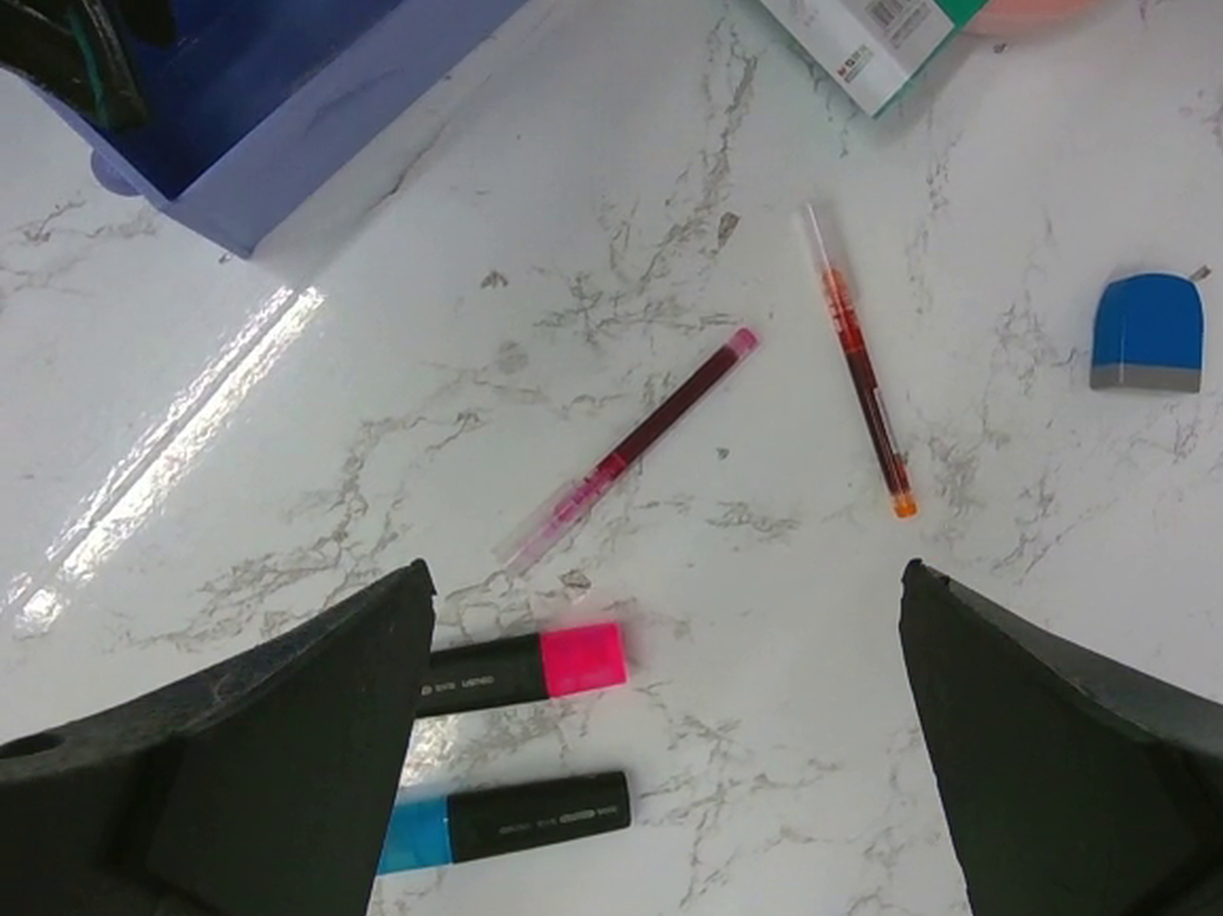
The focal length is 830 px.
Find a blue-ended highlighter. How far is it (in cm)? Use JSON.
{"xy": [473, 825], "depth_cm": 32.9}
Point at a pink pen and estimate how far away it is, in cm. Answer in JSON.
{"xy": [566, 507], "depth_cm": 34.0}
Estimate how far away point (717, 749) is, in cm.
36.0
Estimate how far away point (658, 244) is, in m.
0.348
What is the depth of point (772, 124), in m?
0.354
